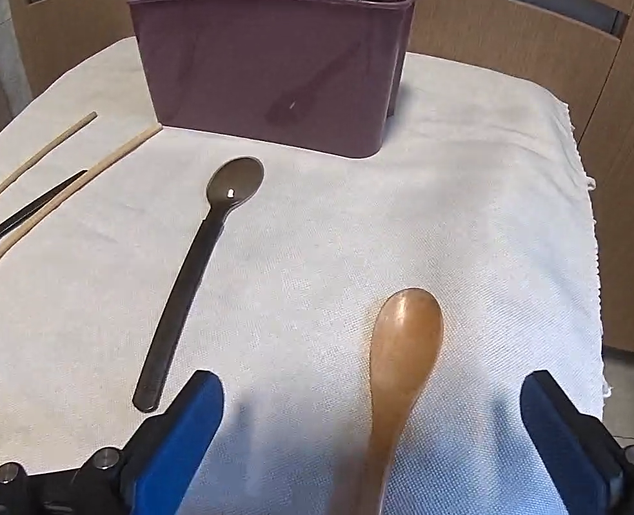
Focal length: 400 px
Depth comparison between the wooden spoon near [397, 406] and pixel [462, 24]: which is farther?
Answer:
pixel [462, 24]
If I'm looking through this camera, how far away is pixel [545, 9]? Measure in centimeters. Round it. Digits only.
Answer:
28
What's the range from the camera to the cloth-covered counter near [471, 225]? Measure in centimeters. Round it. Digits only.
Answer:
20
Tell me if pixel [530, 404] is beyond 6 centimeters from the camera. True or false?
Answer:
true
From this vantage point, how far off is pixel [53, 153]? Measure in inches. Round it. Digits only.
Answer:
10
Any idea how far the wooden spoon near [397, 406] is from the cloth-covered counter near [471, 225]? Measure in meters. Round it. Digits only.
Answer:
0.11
